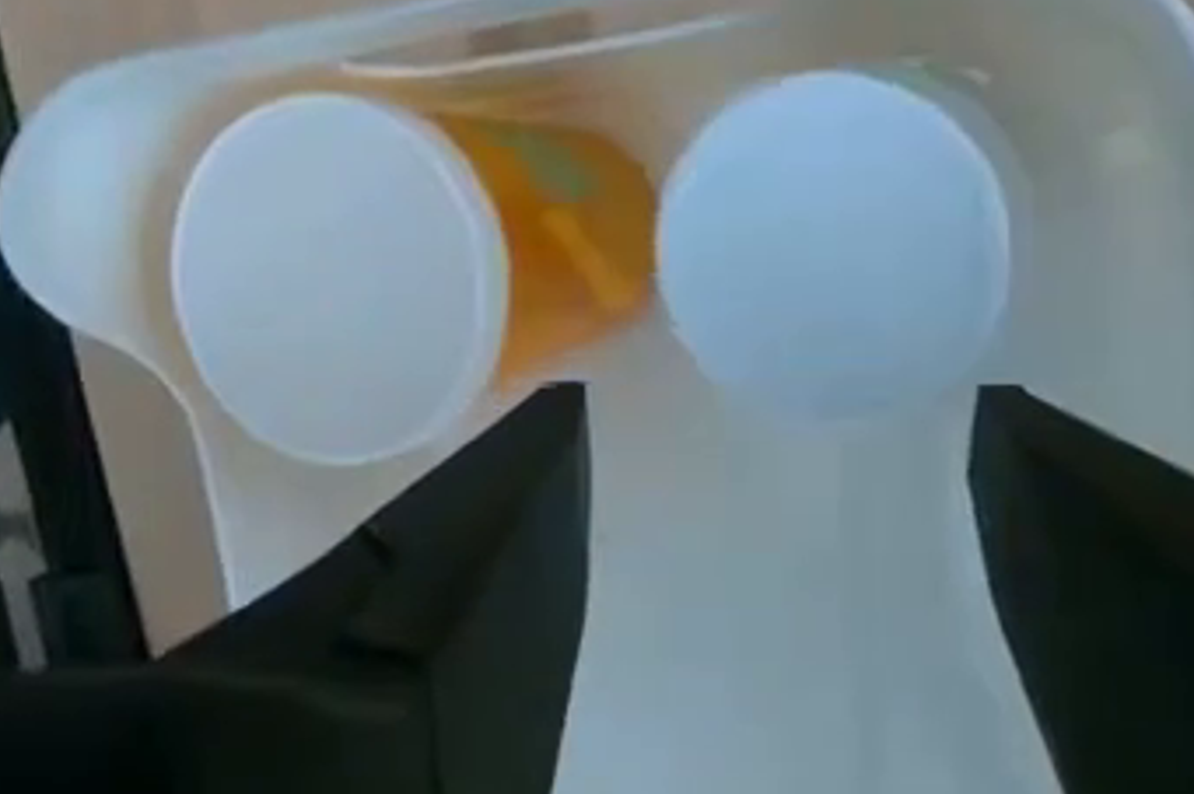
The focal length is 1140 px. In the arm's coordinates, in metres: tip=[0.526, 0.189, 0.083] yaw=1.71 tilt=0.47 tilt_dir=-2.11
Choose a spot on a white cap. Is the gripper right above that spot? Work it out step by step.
White cap: pixel (337, 236)
Where the gripper would land: (811, 414)
Offset right in the picture: about -0.057 m
Offset up in the picture: about 0.016 m
Picture right, in the arm's axes = (cos(yaw), sin(yaw)) = (cos(1.71), sin(1.71)) = (-0.139, 0.990)
Picture up, in the arm's axes = (-sin(yaw), cos(yaw)) = (-0.990, -0.139)
Move = offset right * picture right + offset up * picture up = -0.057 * (-0.139, 0.990) + 0.016 * (-0.990, -0.139) = (-0.008, -0.059) m
Target = tip + move = (0.526, 0.189) + (-0.008, -0.059) = (0.518, 0.130) m
Length of the move = sqrt((-0.008)^2 + (-0.059)^2) = 0.060 m
Lined up (within 0.02 m)? 0.060 >= 0.02, so no
